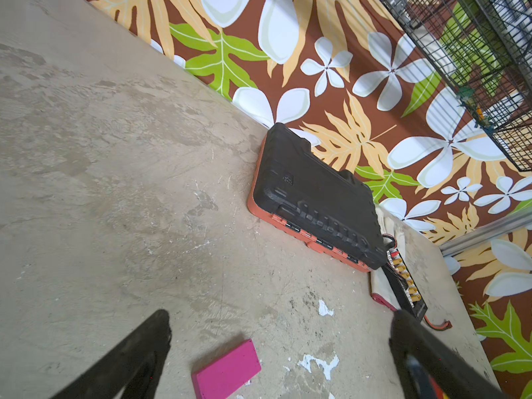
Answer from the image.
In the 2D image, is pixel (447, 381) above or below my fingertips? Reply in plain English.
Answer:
In the 2D image, pixel (447, 381) is below the fingertips.
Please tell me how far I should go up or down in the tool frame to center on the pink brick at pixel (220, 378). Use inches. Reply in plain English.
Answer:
The up/down move of the end effector in its own frame that lines it up with the pink brick at pixel (220, 378) is 5.6 inches down.
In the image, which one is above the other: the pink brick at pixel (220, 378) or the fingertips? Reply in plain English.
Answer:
In the image, the fingertips are above the pink brick at pixel (220, 378).
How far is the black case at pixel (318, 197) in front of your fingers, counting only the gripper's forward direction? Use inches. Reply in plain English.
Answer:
Counting only the direction the gripper points, the black case at pixel (318, 197) is ahead of the jaw tips by 10.4 inches.
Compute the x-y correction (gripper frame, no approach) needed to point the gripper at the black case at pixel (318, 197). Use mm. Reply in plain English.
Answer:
The in-plane displacement from the gripper axis to the black case at pixel (318, 197) amounts to 66 millimeters right and 76 millimeters down.
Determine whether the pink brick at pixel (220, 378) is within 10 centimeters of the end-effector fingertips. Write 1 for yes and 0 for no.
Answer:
0
